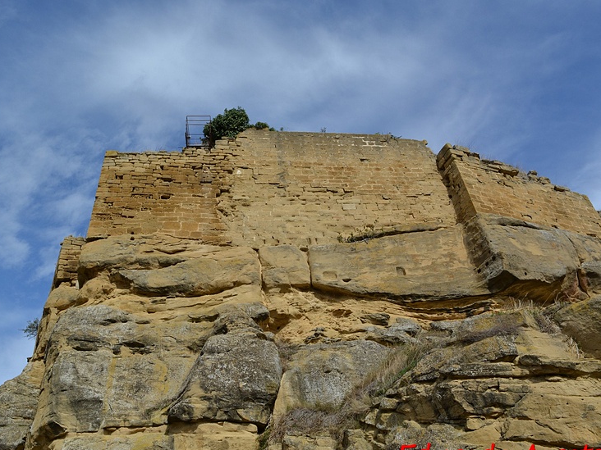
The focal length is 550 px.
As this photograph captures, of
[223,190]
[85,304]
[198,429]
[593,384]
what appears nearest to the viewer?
[593,384]

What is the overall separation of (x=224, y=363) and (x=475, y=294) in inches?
147

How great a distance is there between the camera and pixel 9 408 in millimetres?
6362

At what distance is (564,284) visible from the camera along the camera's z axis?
786 centimetres

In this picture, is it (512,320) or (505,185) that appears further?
(505,185)

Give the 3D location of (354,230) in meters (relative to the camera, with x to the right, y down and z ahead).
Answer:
(0.84, 0.09, 8.71)

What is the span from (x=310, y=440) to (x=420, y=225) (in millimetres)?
4374

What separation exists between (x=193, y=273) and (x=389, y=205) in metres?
3.48

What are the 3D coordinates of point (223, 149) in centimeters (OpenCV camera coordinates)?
(-132, -130, 949)

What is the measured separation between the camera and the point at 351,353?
673cm

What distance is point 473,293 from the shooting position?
7692 millimetres

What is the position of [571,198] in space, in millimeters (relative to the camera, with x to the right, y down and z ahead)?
(4857, -471, 10026)

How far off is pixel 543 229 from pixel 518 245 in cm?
88

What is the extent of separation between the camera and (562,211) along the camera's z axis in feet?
31.7

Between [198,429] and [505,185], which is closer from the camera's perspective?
[198,429]

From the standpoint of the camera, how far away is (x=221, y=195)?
884cm

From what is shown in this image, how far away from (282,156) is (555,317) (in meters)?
5.28

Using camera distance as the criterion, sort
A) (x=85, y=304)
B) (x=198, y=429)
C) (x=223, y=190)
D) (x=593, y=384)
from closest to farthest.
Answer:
(x=593, y=384) → (x=198, y=429) → (x=85, y=304) → (x=223, y=190)

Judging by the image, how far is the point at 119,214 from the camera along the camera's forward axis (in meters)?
8.32

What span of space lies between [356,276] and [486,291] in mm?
1788

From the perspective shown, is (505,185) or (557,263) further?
(505,185)

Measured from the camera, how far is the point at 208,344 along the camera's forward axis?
6.26m

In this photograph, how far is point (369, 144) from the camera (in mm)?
10048
